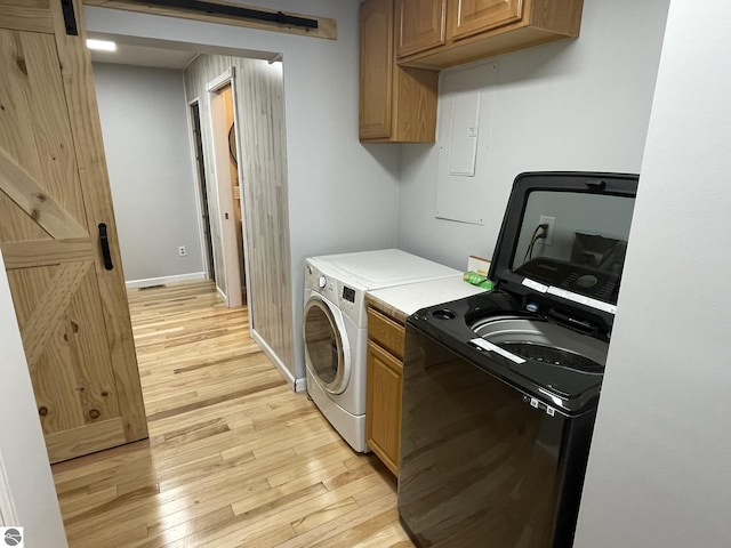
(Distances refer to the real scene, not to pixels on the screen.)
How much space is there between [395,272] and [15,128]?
173 cm

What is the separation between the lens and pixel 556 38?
1548mm

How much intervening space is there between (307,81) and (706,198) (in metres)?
2.07

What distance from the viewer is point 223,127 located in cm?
376

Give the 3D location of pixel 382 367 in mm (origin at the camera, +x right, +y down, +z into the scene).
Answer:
(72, 403, 1794)

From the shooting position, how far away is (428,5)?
1.78m

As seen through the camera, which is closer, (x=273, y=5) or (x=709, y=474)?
(x=709, y=474)

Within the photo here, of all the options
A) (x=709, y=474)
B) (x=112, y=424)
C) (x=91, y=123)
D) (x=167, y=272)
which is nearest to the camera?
(x=709, y=474)

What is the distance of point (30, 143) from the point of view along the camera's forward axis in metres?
1.71

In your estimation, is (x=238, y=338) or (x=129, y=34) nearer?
(x=129, y=34)

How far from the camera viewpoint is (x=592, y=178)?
1.36 meters

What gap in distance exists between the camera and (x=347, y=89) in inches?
93.5

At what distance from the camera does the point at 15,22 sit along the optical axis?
1.61 meters

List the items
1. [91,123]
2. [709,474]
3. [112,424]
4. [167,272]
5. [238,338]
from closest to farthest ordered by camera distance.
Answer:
[709,474] < [91,123] < [112,424] < [238,338] < [167,272]

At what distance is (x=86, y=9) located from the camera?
176cm

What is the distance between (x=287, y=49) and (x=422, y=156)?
3.02 ft

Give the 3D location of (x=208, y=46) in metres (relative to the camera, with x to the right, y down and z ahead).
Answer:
(-0.76, -1.11, 2.02)

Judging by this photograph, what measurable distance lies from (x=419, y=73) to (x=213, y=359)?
7.92 feet

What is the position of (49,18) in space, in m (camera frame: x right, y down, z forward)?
(-1.26, -1.01, 1.65)

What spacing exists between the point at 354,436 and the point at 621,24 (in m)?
2.00

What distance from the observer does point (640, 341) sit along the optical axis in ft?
2.39

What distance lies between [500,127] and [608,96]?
496mm

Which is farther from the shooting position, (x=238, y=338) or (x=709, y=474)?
(x=238, y=338)
